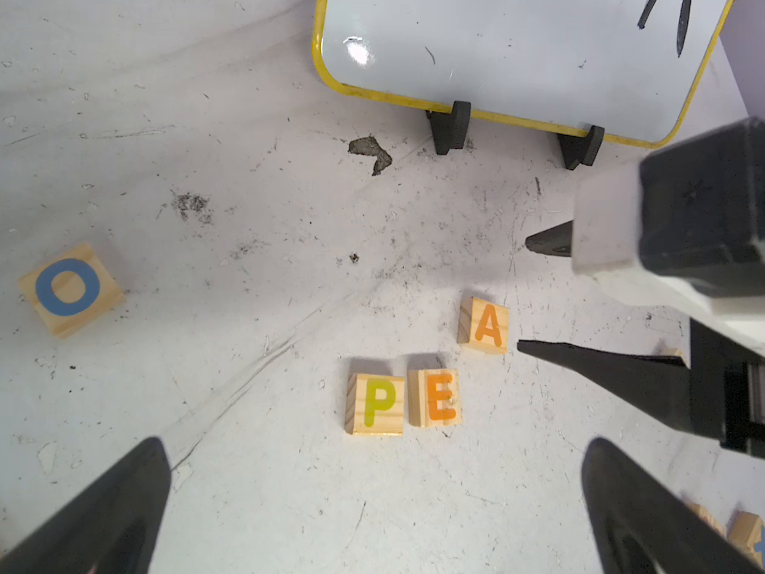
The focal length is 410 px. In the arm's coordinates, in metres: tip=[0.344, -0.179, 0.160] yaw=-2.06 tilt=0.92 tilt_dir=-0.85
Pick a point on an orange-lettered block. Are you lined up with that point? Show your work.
Orange-lettered block: pixel (482, 316)
Spot straight below the gripper: (269, 428)
Offset right in the picture ≈ 0.130 m
Offset up in the picture ≈ 0.060 m
Picture right, in the arm's axes = (cos(yaw), sin(yaw)) = (cos(-2.06), sin(-2.06)) = (-0.470, -0.883)
Picture up, in the arm's axes = (-sin(yaw), cos(yaw)) = (0.883, -0.470)
Move = offset right * picture right + offset up * picture up = 0.130 * (-0.470, -0.883) + 0.060 * (0.883, -0.470) = (-0.008, -0.143) m
Target = tip + move = (0.344, -0.179) + (-0.008, -0.143) = (0.336, -0.322) m
Length of the move = sqrt((-0.008)^2 + (-0.143)^2) = 0.143 m
Lined up (within 0.02 m)? 0.143 >= 0.02, so no
